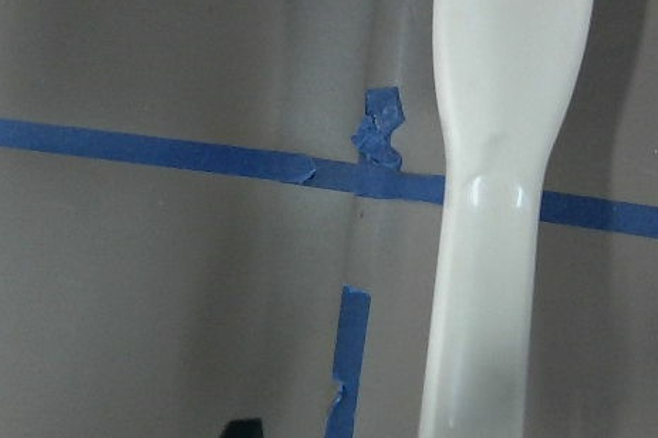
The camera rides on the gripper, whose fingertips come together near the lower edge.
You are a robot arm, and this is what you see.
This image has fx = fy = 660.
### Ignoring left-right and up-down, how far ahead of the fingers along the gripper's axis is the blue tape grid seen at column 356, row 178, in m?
0.063 m

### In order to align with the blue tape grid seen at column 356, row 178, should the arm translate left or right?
left

